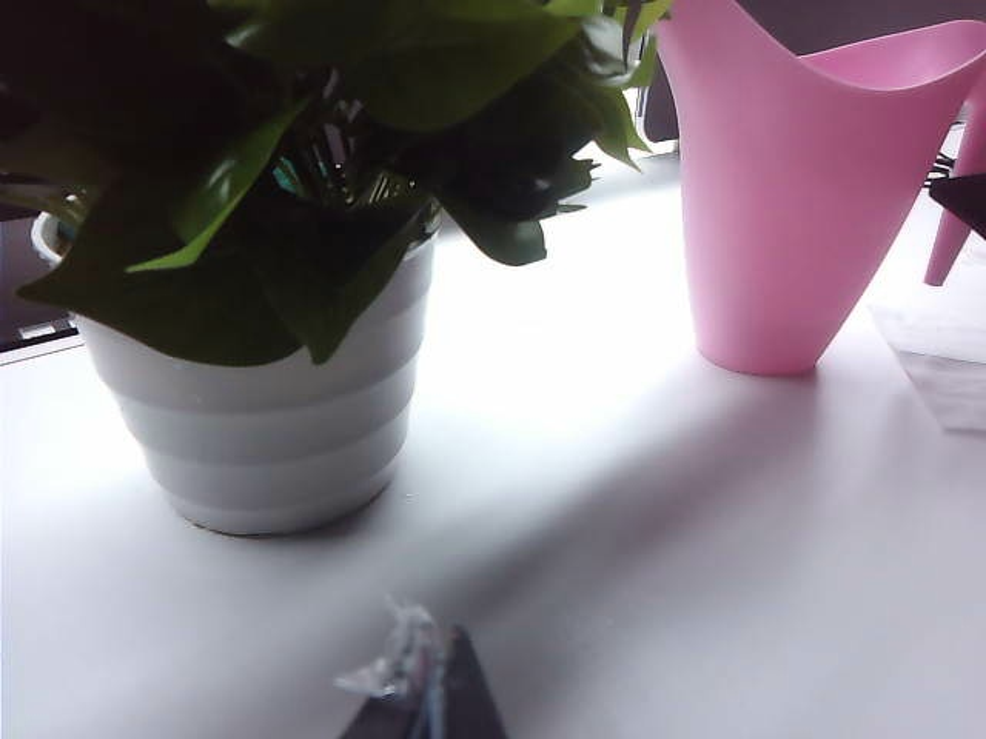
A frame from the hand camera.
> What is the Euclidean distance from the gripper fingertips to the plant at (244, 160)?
approx 4.3 inches
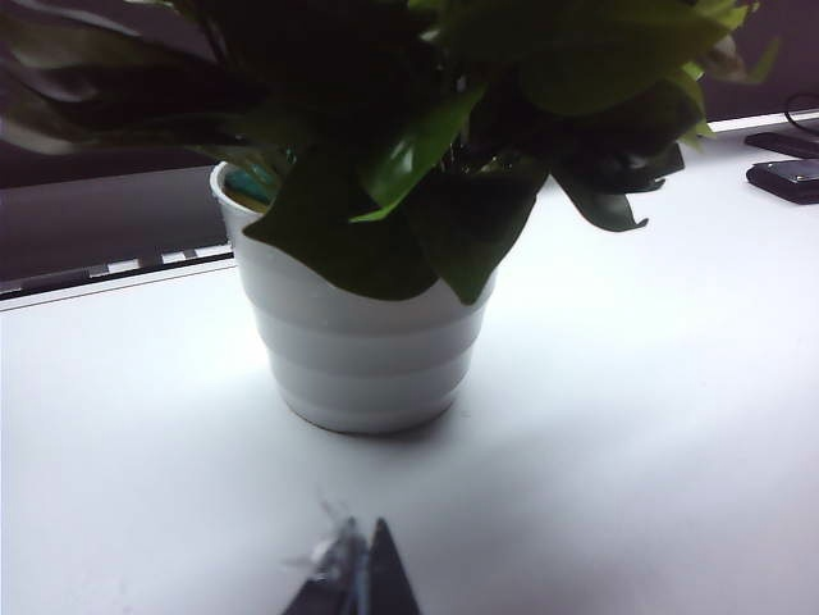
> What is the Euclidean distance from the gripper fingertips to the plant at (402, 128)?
approx 4.5 inches
